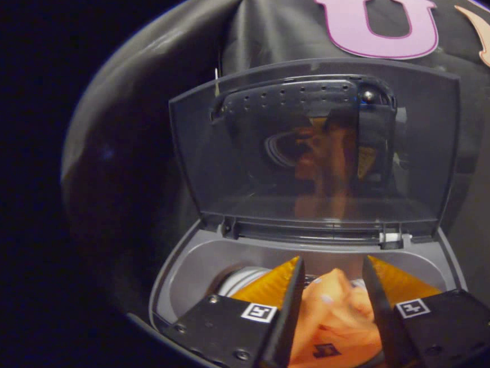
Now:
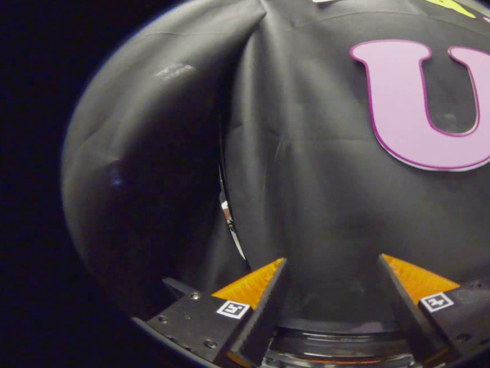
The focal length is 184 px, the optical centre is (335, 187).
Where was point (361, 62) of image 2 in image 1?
[322, 4]
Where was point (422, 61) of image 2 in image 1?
[366, 1]
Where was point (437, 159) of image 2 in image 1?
[379, 52]
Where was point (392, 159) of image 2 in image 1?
[344, 54]
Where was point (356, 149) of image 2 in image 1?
[317, 50]
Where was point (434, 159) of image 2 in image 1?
[376, 52]
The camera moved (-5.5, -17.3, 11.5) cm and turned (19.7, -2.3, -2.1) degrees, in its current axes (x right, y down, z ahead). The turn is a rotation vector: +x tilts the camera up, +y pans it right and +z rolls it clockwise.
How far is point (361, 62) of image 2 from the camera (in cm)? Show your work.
Match in image 1: (322, 4)
Lens distortion: too large to triangulate
Depth: about 27.4 cm
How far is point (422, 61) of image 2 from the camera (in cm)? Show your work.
Match in image 1: (366, 1)
Lens distortion: too large to triangulate
Depth: about 23.7 cm
